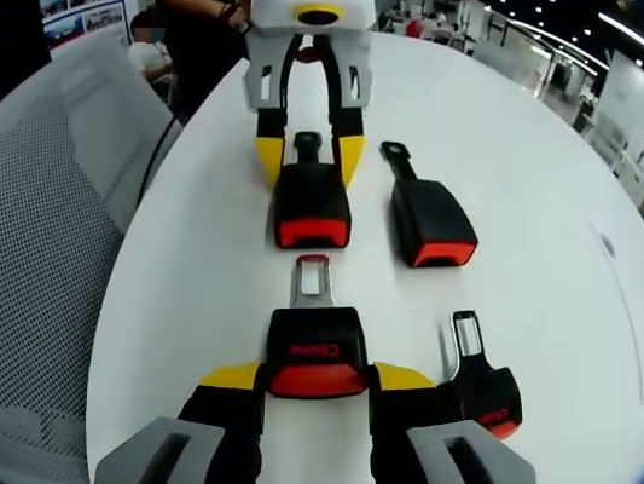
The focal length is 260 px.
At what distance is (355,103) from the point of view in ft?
0.582

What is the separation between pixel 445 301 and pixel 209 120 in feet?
1.133

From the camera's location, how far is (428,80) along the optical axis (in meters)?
0.463

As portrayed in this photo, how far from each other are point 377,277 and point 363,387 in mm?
80

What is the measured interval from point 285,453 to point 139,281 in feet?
0.508

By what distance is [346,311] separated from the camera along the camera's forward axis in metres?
0.126

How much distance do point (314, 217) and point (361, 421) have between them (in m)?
0.124

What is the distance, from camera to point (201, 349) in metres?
0.133

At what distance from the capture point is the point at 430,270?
173mm

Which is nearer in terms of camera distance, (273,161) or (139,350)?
(139,350)

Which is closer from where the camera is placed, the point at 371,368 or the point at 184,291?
the point at 371,368

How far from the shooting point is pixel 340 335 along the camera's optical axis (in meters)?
0.115

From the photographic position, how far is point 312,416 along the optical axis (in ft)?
0.379

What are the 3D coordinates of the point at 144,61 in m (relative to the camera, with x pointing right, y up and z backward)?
(-1.128, 1.175, -1.039)

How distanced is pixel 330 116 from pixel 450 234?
5.03 inches

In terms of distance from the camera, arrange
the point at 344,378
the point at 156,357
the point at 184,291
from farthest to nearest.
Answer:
the point at 184,291 > the point at 156,357 > the point at 344,378

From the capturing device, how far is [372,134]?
27.8 centimetres

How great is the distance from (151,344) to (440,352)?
0.185 m

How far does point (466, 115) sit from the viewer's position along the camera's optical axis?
1.175ft

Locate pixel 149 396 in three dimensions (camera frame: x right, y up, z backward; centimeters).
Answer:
(-10.4, -9.6, -10.9)

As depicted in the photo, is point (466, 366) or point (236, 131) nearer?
point (466, 366)

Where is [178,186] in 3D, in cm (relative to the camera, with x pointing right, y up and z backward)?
(-13.8, 5.3, -21.6)

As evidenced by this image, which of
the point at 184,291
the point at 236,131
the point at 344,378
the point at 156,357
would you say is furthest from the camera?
the point at 236,131
